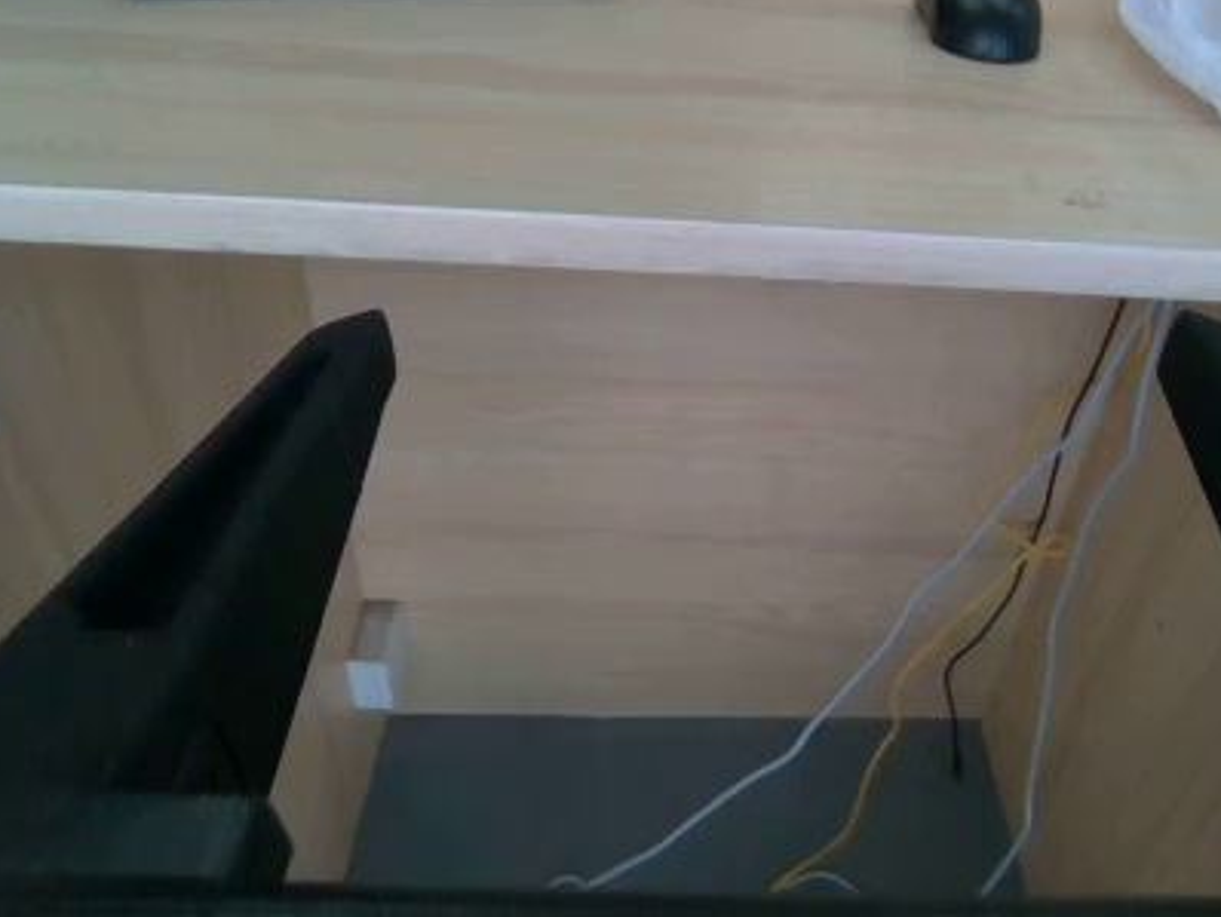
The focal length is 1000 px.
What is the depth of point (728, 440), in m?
0.976
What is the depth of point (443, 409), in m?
0.933
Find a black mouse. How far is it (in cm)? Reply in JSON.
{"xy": [980, 13], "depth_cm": 44.9}
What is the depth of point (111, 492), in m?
0.572
